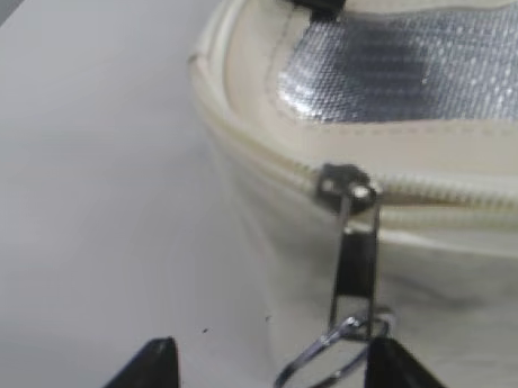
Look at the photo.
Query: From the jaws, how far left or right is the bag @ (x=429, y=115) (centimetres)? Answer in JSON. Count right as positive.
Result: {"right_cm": 3.3}
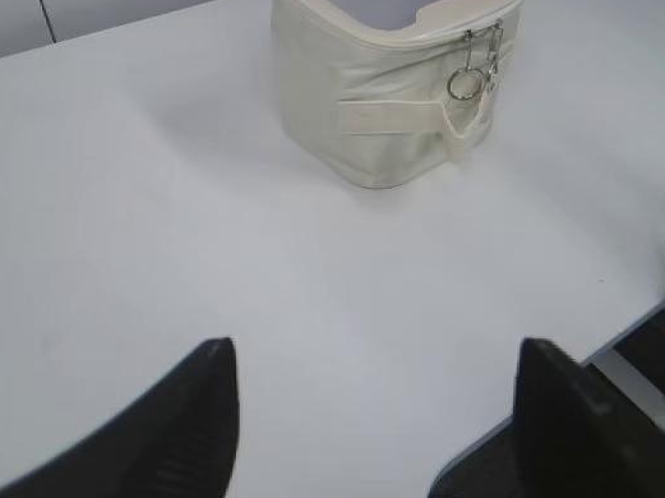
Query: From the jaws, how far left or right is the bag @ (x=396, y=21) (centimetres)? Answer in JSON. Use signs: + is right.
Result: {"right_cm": 2.0}
